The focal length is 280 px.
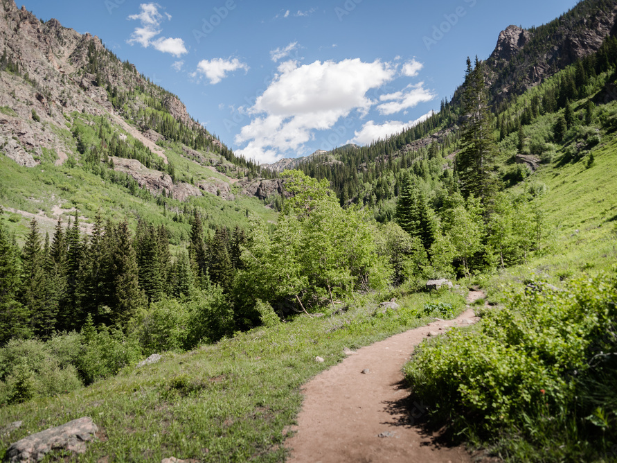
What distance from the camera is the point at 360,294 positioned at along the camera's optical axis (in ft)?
81.7

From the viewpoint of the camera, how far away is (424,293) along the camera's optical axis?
64.9ft

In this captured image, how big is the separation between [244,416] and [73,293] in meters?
63.1

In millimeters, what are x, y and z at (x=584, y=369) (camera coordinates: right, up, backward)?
(4182, -2088, -4379)

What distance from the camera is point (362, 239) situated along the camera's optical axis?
24.3m

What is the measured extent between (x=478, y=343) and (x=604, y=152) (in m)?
90.5

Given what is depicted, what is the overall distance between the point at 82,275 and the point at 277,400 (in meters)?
63.8

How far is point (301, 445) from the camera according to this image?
21.3ft

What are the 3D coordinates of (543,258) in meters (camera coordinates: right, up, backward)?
(18.34, -2.11, -22.56)

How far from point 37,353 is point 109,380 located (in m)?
29.0

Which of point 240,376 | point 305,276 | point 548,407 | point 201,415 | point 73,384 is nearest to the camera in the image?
point 548,407

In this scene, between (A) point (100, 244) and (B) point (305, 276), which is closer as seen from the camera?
(B) point (305, 276)

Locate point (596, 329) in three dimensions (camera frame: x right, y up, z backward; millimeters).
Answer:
(4621, -1579, -4646)

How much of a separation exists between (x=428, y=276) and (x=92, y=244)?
75.6 meters

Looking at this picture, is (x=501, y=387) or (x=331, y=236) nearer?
(x=501, y=387)

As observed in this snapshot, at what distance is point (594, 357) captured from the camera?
4.32m

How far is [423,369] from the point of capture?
7.44 metres

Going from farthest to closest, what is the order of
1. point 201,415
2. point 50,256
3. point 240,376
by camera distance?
point 50,256 > point 240,376 > point 201,415

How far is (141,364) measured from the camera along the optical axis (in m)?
19.8

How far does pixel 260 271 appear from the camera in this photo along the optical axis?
24420 millimetres

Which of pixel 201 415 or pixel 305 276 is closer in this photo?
pixel 201 415

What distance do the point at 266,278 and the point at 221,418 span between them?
16415 mm

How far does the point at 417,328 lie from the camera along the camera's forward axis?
14.5 metres
